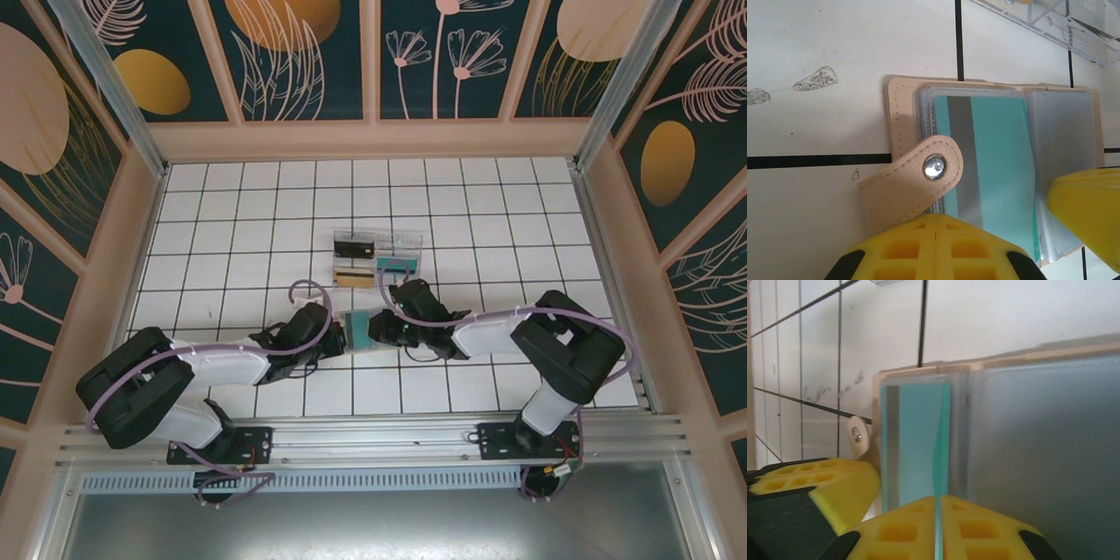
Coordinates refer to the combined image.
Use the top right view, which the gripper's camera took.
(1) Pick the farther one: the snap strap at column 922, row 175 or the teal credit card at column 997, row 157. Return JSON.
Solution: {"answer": "teal credit card"}
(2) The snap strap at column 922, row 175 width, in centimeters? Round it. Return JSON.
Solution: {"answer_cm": 2}
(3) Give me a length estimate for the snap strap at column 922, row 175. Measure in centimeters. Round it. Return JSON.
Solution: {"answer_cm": 4}
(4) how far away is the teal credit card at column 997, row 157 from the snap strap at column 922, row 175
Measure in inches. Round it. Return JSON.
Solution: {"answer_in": 2}
